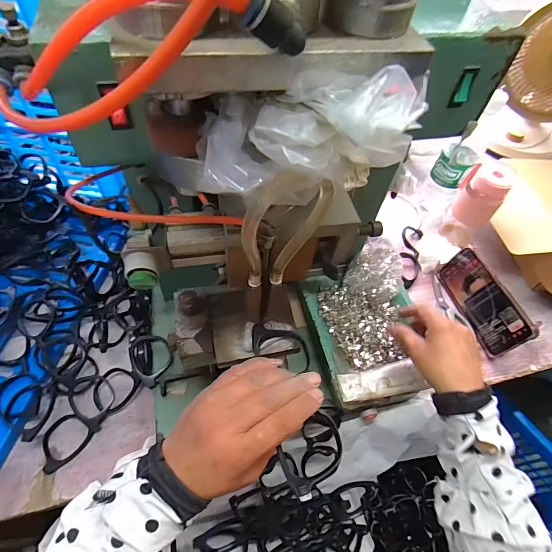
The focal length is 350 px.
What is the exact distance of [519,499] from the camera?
0.32m

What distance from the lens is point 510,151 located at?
869mm

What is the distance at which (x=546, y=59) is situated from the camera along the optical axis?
0.74m

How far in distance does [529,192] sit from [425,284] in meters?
0.22

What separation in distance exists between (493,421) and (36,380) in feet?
1.71

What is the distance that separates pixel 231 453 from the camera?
246mm

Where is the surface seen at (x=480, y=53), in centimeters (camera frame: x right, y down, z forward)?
(14.7, -15.9, 25.3)

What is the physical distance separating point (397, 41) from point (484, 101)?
0.612 ft

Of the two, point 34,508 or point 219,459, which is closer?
point 219,459

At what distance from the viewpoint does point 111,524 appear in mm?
249

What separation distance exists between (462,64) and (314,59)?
0.18 meters

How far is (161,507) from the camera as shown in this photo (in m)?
0.26

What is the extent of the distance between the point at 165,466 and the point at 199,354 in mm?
91

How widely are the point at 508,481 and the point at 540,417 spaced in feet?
4.13

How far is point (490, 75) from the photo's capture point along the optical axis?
0.880 feet

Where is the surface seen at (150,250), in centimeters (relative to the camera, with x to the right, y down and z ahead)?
(-8.3, -1.7, 23.3)

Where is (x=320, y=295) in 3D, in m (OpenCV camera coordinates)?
(0.063, 0.027, 0.500)

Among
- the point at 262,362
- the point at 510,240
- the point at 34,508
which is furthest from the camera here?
the point at 510,240

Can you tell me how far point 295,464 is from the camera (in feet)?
1.42

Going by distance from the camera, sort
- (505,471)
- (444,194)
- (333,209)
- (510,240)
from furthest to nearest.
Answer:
(444,194) → (510,240) → (505,471) → (333,209)

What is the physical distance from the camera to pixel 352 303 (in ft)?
1.63

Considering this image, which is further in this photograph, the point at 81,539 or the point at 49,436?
the point at 49,436
